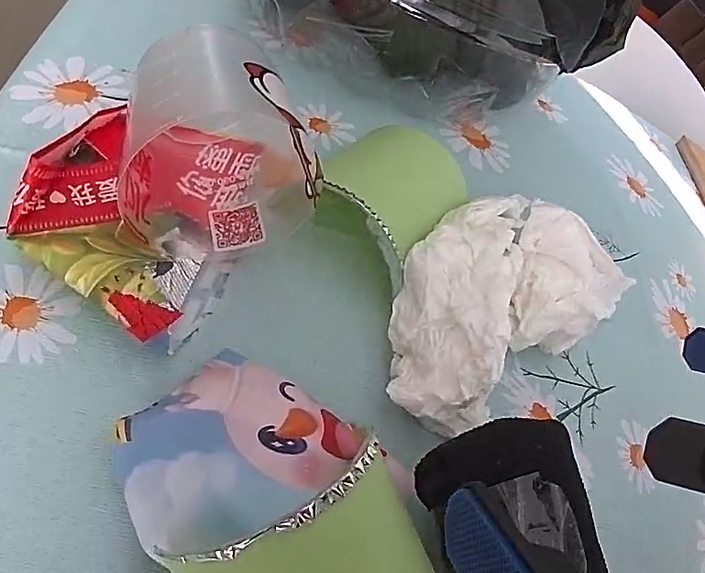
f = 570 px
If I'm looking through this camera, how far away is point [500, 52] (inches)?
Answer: 11.3 inches
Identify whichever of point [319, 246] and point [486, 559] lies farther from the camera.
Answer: Point [319, 246]
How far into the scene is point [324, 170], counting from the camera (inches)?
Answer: 9.3 inches
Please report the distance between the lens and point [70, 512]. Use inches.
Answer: 5.9 inches
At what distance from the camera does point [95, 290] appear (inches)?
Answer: 6.7 inches
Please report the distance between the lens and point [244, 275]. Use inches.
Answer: 8.9 inches
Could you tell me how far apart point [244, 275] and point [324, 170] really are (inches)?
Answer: 2.2 inches
